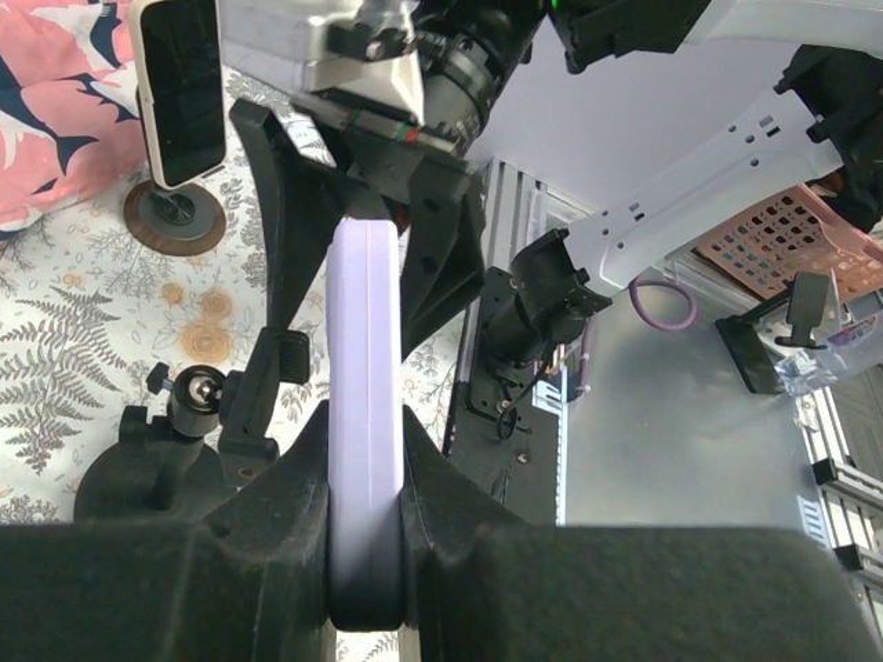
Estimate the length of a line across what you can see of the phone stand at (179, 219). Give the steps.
True size ~ 9.2 cm
Opposite edges: (125, 216), (225, 222)
Size in pixels = sqrt((225 - 125)**2 + (222 - 216)**2) = 100 px
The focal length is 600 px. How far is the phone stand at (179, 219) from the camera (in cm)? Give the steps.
Depth = focal length * true size / size in pixels = 600 * 9.2 / 100 = 55.2 cm
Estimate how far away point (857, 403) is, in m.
2.42
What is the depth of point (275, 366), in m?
0.29
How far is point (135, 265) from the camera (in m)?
0.53
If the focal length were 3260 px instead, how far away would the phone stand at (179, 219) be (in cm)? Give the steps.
Depth = focal length * true size / size in pixels = 3260 * 9.2 / 100 = 299.9 cm
